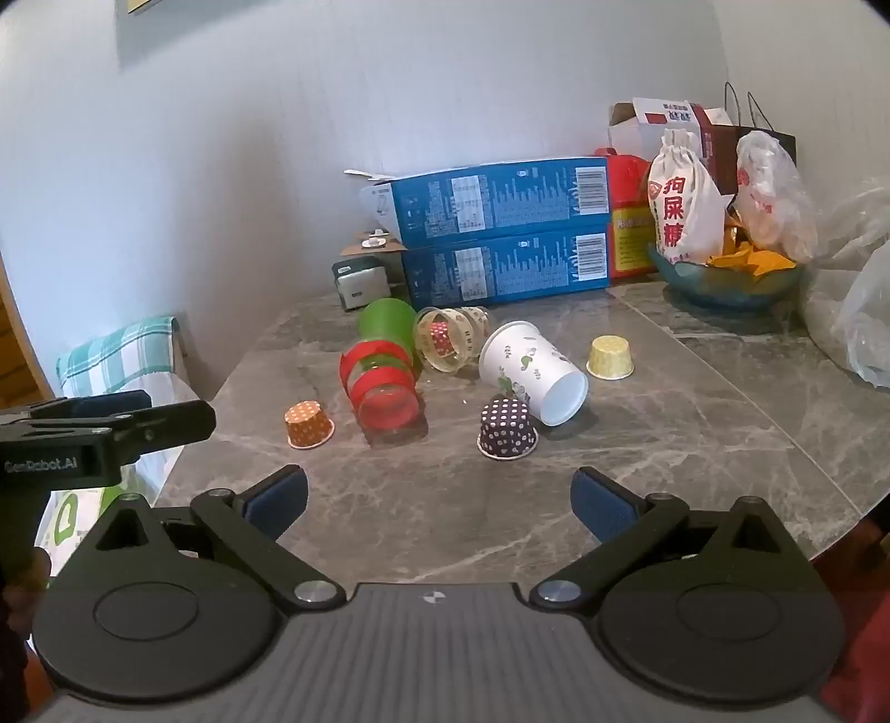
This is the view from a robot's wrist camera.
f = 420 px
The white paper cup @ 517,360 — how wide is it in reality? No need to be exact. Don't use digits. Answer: Five centimetres.
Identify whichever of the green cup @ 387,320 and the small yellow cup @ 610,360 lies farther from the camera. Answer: The green cup.
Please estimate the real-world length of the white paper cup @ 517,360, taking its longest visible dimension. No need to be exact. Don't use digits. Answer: Ten centimetres.
